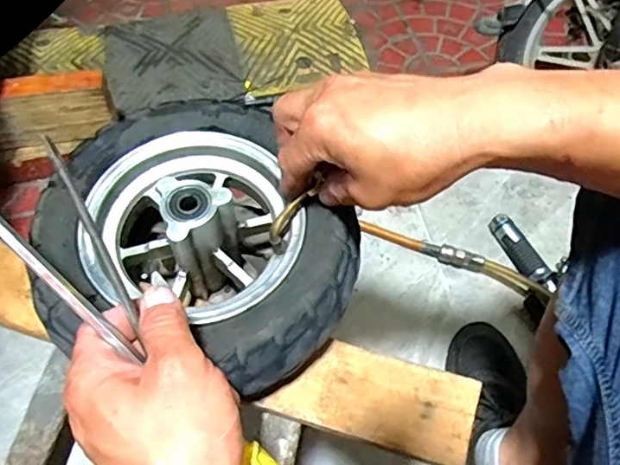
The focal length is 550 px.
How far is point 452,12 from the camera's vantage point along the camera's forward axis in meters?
1.200

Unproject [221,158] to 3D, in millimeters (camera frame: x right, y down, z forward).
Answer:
(-72, -61, 446)

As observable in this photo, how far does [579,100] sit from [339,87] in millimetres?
132

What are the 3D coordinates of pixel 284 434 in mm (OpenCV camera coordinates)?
(-19, 156, 424)

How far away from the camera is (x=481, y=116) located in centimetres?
29.2

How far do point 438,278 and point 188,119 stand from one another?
0.522 meters

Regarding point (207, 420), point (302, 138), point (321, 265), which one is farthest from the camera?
point (321, 265)

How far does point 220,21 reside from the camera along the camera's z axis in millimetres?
1123

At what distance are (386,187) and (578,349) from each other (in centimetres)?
19.6

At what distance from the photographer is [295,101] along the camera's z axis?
36.5 centimetres

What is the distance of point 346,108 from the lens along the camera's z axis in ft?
1.051

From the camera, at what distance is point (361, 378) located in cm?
42.6

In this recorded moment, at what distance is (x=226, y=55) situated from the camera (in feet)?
3.501

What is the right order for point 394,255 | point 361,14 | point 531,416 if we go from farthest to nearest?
point 361,14, point 394,255, point 531,416

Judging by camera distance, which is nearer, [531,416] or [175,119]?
[175,119]

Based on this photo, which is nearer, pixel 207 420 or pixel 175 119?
pixel 207 420

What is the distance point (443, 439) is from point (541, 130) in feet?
0.787

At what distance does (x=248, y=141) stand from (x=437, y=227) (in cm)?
51.4

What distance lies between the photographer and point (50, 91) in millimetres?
843

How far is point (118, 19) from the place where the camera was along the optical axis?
1194 millimetres

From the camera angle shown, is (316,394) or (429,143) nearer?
(429,143)

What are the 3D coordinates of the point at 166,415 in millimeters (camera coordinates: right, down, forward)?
(-65, 83, 248)

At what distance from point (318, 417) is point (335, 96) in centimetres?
23.7
